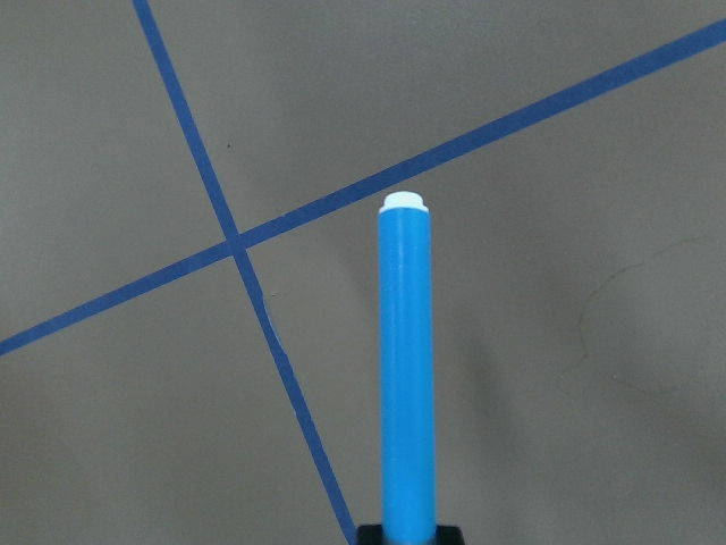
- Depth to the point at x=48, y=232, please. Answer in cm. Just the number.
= 36.7
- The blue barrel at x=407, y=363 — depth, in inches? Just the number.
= 5.7
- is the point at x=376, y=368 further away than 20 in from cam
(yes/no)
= No
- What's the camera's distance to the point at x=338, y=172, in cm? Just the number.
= 30.6
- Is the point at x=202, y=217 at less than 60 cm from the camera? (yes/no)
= Yes
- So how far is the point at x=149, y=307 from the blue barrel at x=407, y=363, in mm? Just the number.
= 262
